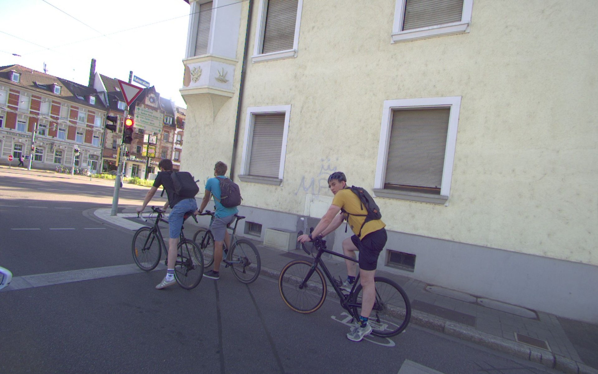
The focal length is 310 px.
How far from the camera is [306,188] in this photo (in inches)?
306

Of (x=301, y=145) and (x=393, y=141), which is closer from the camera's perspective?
(x=393, y=141)

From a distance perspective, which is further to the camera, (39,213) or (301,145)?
(39,213)

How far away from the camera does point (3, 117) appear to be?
43.3m

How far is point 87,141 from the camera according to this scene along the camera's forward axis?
52432 mm

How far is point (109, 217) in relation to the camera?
9.80 m

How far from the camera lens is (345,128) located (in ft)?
23.9

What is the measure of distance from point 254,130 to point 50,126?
54744 mm

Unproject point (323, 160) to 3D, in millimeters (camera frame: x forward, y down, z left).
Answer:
(7530, -835, -559)

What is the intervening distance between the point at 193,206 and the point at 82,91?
6415 cm

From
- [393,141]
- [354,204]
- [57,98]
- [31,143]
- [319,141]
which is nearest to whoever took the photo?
[354,204]

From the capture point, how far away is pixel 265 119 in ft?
28.8

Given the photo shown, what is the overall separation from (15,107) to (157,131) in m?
49.8

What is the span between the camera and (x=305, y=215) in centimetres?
775

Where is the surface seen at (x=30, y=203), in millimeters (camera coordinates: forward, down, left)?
(10541, 269, 9277)

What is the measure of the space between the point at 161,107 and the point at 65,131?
1992 cm

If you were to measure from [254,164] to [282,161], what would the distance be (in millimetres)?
1106

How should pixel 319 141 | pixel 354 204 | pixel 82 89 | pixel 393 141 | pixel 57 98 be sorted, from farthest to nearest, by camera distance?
pixel 82 89, pixel 57 98, pixel 319 141, pixel 393 141, pixel 354 204

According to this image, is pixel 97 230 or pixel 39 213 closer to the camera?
pixel 97 230

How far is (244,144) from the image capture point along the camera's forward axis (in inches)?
350

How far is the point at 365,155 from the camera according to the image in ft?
22.9

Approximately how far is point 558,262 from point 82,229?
32.8 feet

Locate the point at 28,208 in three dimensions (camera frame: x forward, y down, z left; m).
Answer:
(9.41, 0.39, 8.33)
